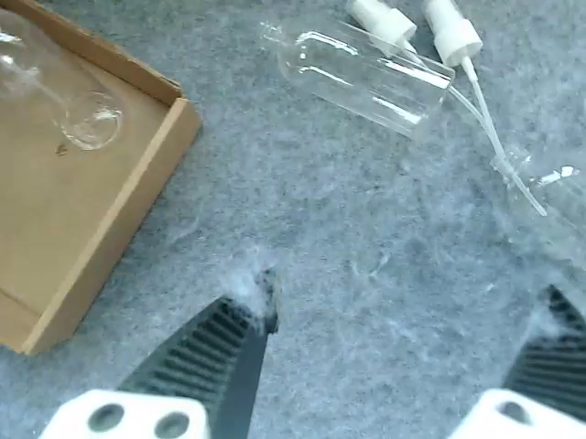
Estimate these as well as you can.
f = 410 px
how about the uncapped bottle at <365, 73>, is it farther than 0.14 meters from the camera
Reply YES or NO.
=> YES
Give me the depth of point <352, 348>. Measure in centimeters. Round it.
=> approx. 24 centimeters
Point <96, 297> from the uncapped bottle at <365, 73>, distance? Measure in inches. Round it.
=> approx. 8 inches
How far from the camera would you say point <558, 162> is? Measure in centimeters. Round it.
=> approx. 25 centimeters
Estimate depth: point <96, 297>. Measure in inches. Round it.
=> approx. 10 inches
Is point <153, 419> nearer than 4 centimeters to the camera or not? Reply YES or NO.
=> NO
